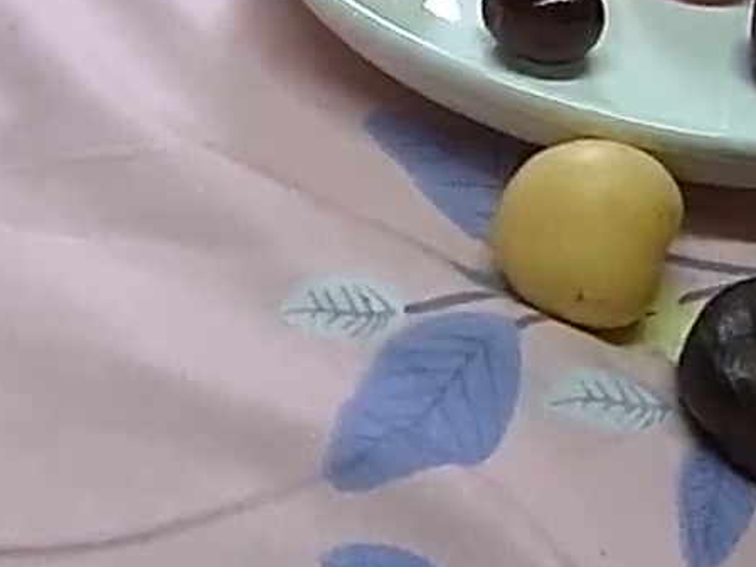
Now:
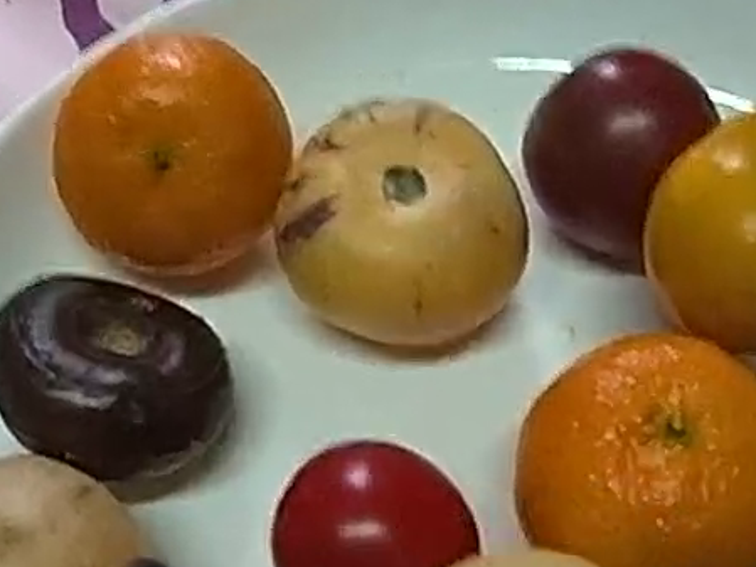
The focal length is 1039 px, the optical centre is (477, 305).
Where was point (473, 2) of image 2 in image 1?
out of view
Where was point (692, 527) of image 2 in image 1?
out of view
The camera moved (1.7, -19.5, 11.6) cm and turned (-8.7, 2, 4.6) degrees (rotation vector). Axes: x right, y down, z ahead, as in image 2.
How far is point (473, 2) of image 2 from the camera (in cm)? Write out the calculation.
In image 1: out of view, so can't triangulate
Estimated depth ≈ 22.7 cm
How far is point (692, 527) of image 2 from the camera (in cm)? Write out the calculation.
In image 1: out of view, so can't triangulate
Estimated depth ≈ 14.9 cm
